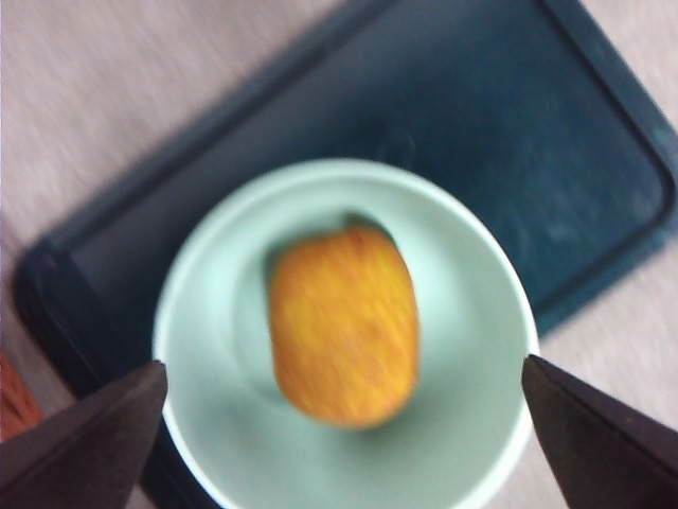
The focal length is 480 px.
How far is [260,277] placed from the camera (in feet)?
0.65

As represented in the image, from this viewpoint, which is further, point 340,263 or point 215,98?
point 215,98

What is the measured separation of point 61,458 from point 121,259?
14.3cm

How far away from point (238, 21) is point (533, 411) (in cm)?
19.8

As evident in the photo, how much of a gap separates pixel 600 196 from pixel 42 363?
25.1cm

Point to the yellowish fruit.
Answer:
[341,326]

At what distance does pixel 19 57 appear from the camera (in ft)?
0.72

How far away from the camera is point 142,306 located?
0.699ft

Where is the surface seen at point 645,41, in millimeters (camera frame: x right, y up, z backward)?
(131, 94, -212)

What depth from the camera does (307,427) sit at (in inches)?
8.07

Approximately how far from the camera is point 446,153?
21.2 cm

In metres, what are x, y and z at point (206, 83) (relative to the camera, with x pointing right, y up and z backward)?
(-0.063, 0.077, -0.218)

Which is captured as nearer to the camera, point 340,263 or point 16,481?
point 16,481

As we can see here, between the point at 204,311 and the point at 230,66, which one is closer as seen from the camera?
the point at 204,311

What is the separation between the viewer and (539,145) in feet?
0.69

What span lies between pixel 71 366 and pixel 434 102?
0.641 ft

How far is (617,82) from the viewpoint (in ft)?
0.67

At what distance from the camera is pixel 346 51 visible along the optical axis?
0.698 ft
